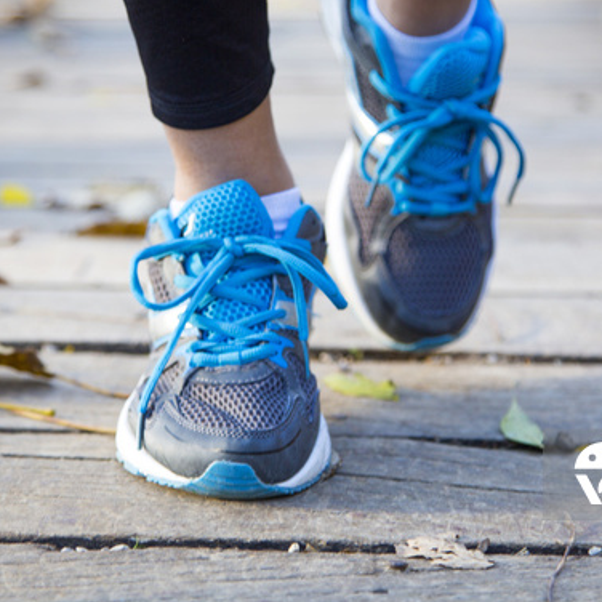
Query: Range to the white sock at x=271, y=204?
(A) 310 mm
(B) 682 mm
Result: B
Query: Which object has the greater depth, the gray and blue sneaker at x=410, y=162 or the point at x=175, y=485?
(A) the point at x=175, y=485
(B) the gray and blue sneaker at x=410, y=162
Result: B
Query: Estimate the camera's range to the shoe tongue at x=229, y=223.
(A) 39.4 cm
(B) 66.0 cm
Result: B
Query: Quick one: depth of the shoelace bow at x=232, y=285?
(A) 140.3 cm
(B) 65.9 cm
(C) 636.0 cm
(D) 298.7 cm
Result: B
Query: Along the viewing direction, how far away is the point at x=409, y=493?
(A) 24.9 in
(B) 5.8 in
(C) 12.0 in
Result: A
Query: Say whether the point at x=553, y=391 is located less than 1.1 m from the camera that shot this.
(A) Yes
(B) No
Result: A
